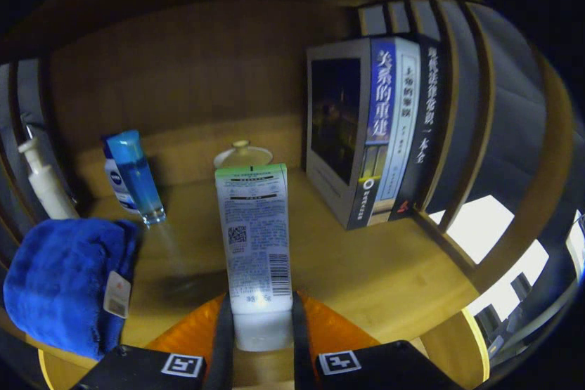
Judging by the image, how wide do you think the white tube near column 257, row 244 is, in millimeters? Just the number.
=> 34
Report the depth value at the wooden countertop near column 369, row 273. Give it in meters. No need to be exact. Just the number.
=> 0.22
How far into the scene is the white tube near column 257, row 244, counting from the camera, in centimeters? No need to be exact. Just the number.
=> 12
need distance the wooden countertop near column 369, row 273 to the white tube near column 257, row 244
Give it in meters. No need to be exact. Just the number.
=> 0.17
